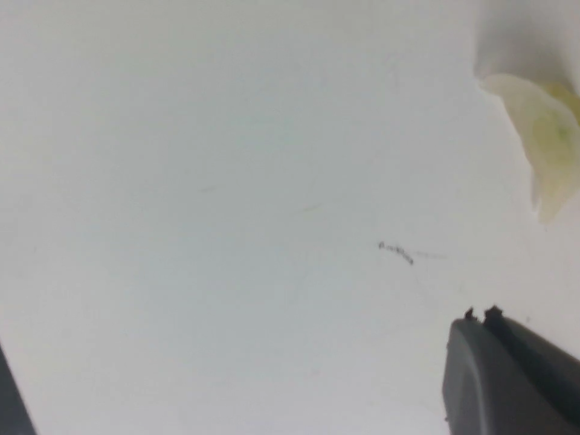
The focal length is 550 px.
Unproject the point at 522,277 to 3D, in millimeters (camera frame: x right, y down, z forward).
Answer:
(96, 25, 233)

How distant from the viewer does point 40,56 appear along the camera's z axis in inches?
9.23

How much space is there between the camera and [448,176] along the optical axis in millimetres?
232

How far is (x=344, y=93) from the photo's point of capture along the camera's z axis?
0.759 ft

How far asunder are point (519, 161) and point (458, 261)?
4.8 cm

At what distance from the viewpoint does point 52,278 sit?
0.240 m

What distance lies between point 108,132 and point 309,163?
0.289ft

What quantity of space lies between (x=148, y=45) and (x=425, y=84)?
11.7 cm

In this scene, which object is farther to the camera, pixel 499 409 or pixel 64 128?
pixel 64 128

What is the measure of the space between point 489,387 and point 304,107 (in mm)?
164

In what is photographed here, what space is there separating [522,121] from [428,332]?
94 mm

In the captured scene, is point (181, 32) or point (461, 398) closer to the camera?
point (461, 398)

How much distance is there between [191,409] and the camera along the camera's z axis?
24.1 cm

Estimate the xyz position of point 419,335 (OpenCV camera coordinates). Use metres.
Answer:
(0.055, 0.050, 0.235)

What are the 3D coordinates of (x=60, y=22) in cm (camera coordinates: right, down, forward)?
(-9.8, -8.4, 23.3)

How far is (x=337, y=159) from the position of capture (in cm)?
23.3

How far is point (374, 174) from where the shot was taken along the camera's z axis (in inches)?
9.16

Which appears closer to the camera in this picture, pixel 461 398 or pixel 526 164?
pixel 461 398

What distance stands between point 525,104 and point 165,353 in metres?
0.182

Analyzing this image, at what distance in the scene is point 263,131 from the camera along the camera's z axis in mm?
233

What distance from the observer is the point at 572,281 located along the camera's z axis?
9.14 inches
